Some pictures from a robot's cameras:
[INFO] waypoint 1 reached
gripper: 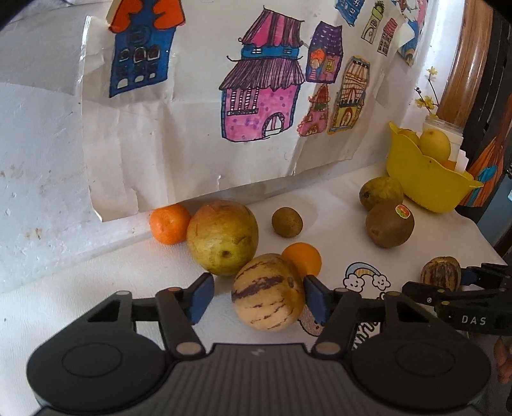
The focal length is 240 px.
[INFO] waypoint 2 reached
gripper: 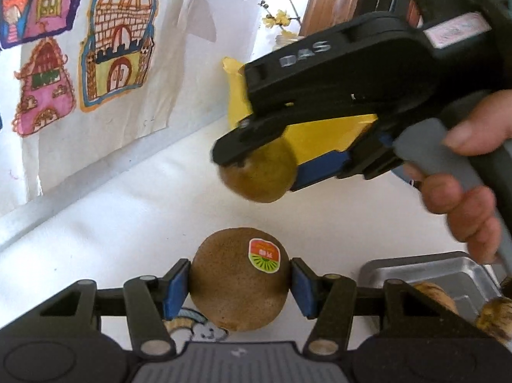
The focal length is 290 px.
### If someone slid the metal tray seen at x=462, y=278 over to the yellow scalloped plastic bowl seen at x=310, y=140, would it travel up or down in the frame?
Up.

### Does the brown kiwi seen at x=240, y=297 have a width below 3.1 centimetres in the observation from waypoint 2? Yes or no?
No.

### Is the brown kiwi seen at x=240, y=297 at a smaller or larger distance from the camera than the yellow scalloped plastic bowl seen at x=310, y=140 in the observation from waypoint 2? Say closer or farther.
Closer.

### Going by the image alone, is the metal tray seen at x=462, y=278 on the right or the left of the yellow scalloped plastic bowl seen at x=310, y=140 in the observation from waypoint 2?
Right.

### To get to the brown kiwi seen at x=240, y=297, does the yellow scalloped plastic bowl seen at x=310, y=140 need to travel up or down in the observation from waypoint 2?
Down.

